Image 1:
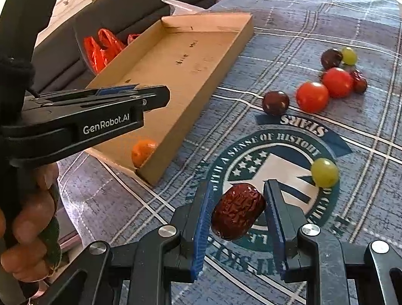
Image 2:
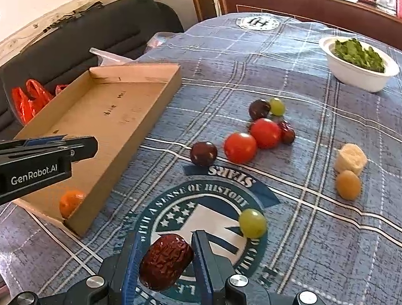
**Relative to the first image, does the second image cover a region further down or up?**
up

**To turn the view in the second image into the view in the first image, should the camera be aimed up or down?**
down

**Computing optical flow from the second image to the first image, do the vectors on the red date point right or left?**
right

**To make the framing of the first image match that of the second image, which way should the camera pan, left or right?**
right

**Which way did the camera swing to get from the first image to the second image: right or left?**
right

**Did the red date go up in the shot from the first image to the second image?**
no

